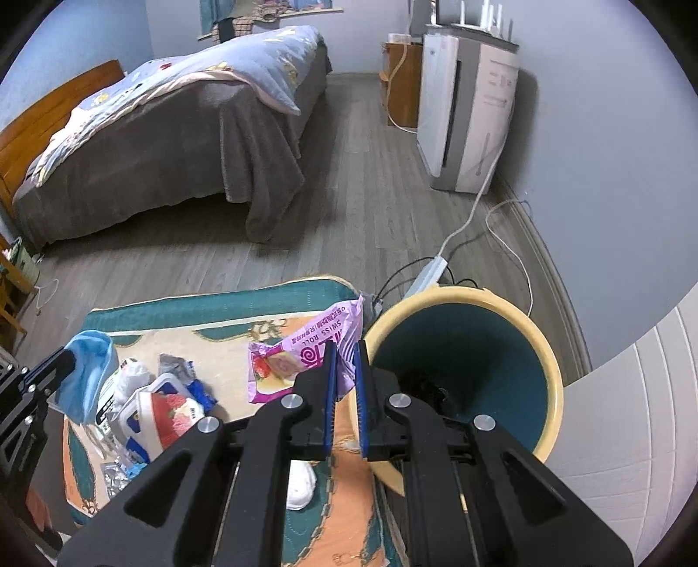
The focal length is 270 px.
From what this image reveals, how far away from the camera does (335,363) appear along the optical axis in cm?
10.5

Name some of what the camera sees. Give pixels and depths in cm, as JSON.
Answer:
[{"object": "rug", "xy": [210, 323], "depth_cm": 32.6}, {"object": "pink snack wrapper", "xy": [306, 353], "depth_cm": 14.9}, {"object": "bin", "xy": [463, 375], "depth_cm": 41.6}]

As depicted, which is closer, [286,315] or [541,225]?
[286,315]

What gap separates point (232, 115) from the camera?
490mm

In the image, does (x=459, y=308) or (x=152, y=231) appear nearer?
(x=459, y=308)

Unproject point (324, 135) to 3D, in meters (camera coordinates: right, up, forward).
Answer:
(-0.105, 0.756, 1.203)

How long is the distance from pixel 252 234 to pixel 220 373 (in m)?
0.53

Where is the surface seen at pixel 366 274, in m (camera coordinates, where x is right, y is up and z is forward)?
(0.051, 0.027, 0.670)

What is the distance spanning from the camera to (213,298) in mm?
347

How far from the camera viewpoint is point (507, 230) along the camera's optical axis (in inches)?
29.70

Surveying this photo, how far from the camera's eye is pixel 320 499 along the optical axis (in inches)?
7.96

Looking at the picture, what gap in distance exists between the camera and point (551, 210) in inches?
22.43

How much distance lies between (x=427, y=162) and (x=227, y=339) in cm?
95.8

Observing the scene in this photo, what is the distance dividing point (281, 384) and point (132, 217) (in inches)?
48.80

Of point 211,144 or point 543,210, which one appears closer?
point 211,144

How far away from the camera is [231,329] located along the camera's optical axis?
32.1 centimetres

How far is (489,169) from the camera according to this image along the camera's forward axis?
2.560ft

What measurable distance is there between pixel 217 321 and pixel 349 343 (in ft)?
0.85
